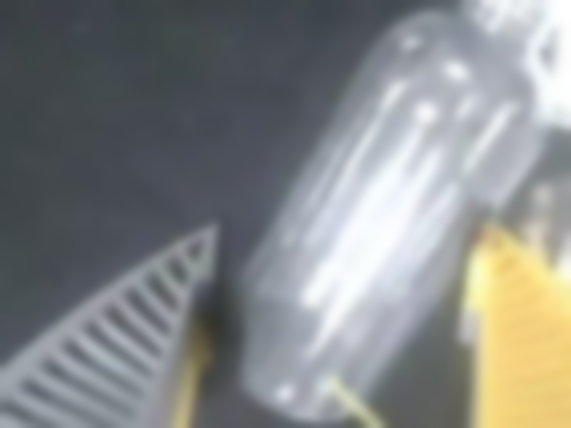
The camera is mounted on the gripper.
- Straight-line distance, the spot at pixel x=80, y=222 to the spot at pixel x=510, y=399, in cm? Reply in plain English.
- Around 15.4 centimetres, point to point.
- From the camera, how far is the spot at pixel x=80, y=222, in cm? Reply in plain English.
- Estimated at 22.8 centimetres.
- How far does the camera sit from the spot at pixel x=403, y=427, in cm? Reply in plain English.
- Estimated at 24.2 centimetres.
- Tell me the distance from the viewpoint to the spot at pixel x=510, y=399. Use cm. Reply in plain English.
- Close to 9.9 centimetres.
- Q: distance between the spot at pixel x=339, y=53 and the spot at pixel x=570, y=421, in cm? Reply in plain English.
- 11.9 centimetres
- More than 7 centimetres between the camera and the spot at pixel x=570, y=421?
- Yes
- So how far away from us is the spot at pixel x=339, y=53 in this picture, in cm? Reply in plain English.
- Its depth is about 19.4 centimetres.
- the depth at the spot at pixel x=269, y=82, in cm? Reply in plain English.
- Roughly 20.0 centimetres from the viewpoint.
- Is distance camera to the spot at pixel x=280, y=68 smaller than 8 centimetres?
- No
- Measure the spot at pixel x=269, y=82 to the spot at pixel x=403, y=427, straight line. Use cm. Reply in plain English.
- It comes to 10.9 centimetres.
